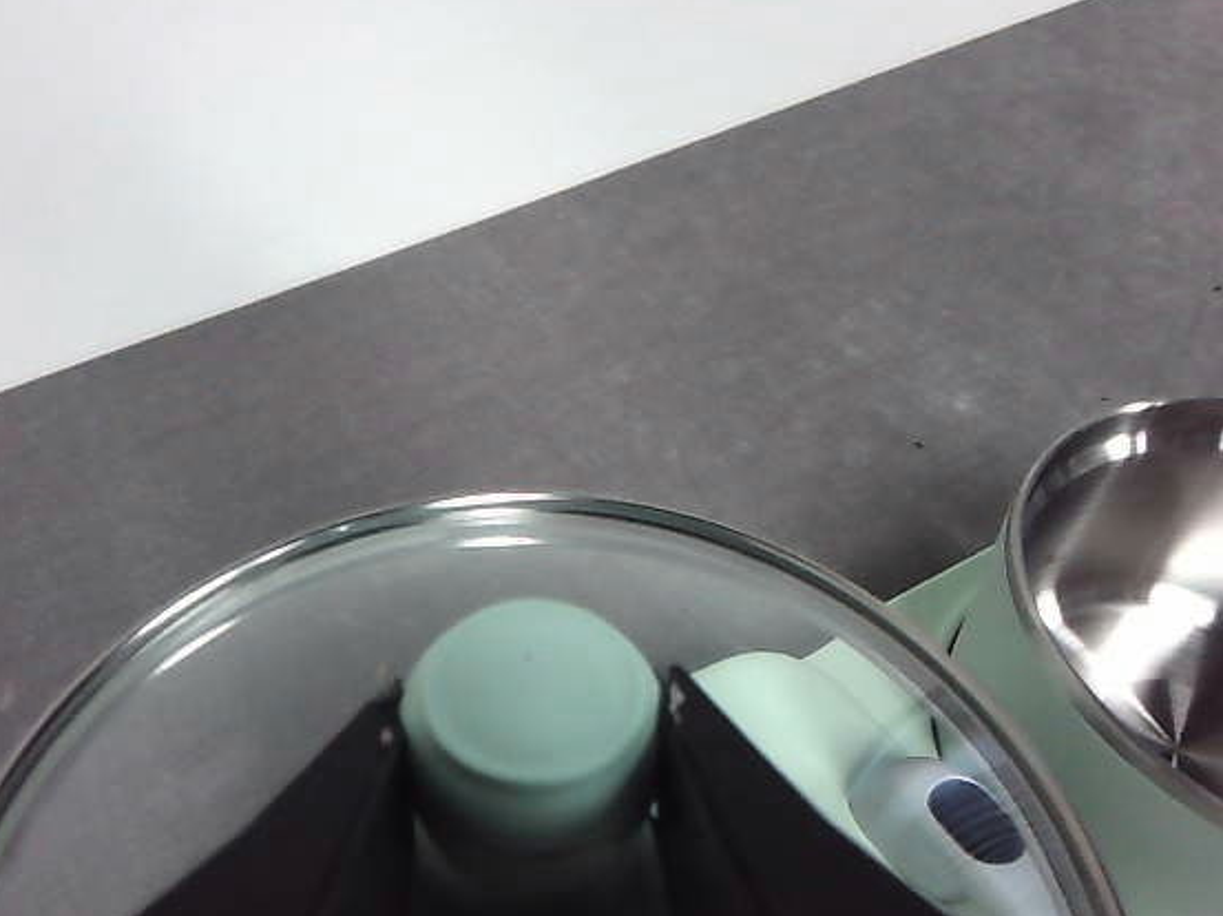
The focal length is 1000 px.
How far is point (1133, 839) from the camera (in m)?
0.263
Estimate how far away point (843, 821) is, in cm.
15.1
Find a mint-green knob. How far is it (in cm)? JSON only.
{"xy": [529, 704], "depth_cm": 10.8}
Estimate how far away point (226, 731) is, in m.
0.161
